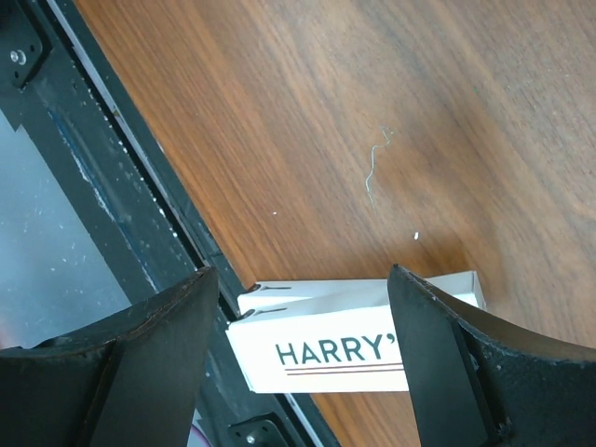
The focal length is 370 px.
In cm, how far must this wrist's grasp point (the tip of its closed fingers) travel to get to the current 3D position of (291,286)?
14.8

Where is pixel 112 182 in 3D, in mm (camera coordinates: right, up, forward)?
(-192, 47, 361)

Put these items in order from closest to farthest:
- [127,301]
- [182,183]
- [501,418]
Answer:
[501,418] → [182,183] → [127,301]

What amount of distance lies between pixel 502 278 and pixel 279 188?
17.0cm

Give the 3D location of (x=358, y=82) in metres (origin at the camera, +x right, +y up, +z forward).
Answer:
(0.035, 0.097, 0.240)

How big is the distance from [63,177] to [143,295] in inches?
5.98

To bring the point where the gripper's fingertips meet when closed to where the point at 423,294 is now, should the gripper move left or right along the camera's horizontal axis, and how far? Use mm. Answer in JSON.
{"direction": "right", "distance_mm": 36}

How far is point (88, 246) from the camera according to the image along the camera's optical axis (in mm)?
402

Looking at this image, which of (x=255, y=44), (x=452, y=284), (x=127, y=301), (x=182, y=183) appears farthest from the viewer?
(x=127, y=301)

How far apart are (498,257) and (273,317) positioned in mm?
153

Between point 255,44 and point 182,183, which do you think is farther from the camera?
point 182,183

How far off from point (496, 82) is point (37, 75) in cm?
41.0

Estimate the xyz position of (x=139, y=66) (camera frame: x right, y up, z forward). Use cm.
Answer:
(-14.3, 13.9, 31.1)

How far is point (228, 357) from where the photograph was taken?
0.365 m

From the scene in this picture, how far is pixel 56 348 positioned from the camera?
66mm

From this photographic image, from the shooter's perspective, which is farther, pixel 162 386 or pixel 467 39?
pixel 467 39

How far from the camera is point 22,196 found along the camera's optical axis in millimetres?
427

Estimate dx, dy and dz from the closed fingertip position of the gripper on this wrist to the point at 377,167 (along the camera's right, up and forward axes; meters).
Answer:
(0.051, 0.060, 0.102)

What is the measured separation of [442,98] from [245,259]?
0.661ft

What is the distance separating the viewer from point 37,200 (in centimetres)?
41.7

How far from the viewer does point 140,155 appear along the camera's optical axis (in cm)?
34.6

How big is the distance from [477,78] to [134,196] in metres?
0.308

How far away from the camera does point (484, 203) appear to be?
230mm

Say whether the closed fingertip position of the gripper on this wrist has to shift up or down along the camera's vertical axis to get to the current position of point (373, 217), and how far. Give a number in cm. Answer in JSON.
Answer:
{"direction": "up", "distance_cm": 2.6}

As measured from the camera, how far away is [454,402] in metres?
0.083

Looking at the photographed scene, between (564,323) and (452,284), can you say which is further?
(564,323)

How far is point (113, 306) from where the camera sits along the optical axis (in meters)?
0.418
